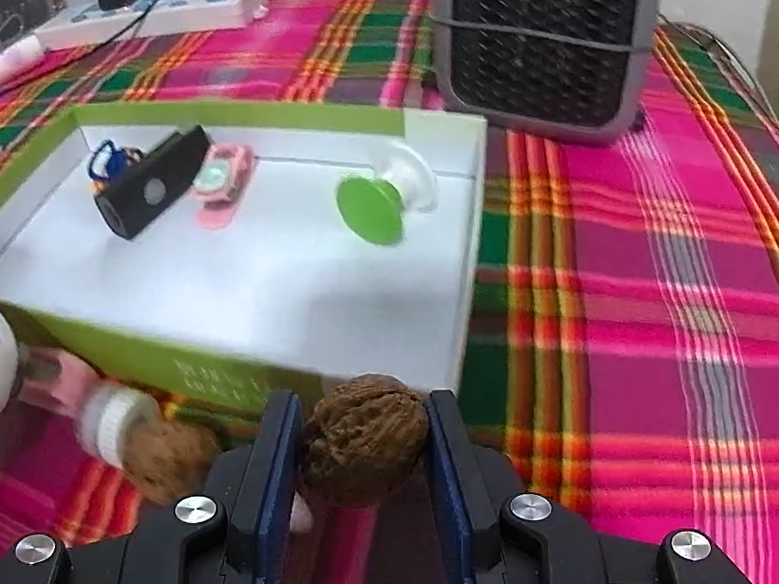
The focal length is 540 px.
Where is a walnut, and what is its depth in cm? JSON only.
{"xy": [366, 436], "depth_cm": 9.9}
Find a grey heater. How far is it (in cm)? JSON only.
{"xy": [545, 3], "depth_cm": 22.4}
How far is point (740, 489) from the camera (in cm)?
13.9
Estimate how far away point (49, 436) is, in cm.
17.3
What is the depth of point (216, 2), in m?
0.425
